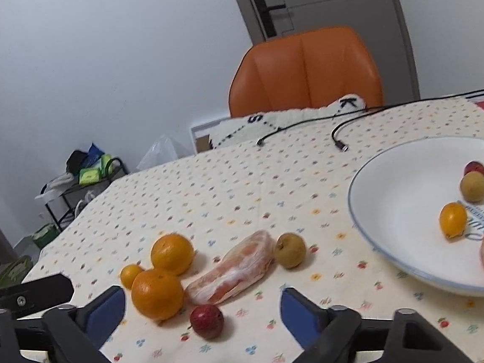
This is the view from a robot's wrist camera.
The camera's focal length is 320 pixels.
Given that the white bowl at (399, 207) won't move, must the brownish little fruit at (290, 250) go left or right to reach it?

right

The brownish little fruit at (290, 250) stays where it is. Does the small red fruit at (206, 320) need to be moved left or right to reach it?

right

In the image, to move the white bowl at (399, 207) to the small red fruit at (206, 320), is the direction down or up?

down

Is the measured width of the small red fruit at (206, 320) below 47 mm?

Yes

If someone slid the brownish little fruit at (290, 250) over to the small red fruit at (206, 320), would it travel up or down in the frame?

down

